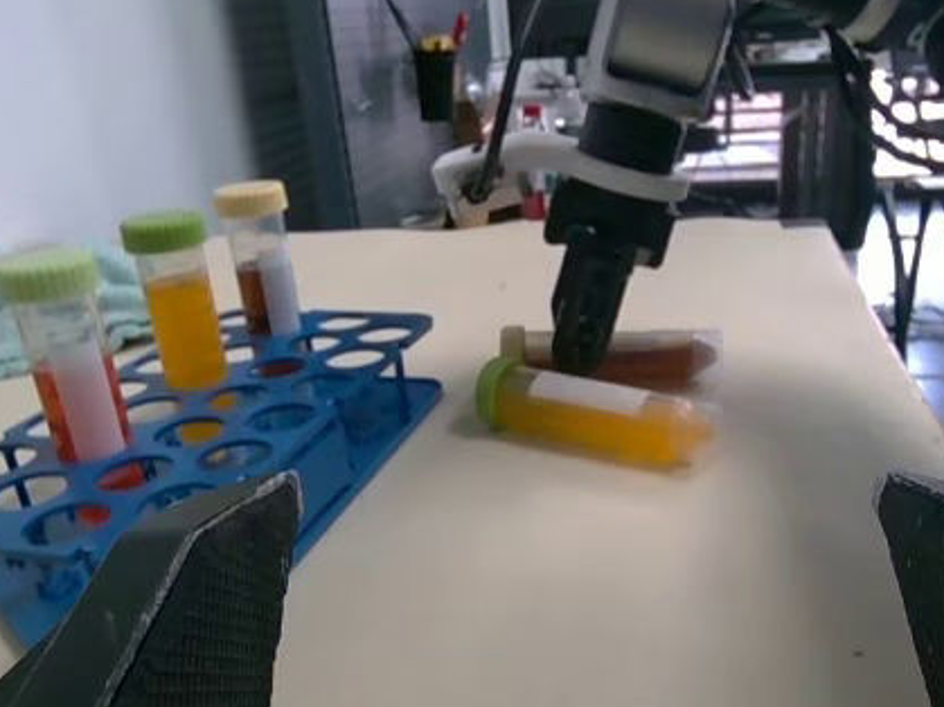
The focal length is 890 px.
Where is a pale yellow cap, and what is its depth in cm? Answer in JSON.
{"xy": [264, 197], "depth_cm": 42.9}
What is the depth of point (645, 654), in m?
0.275
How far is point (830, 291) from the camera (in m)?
0.612
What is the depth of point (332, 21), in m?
1.274
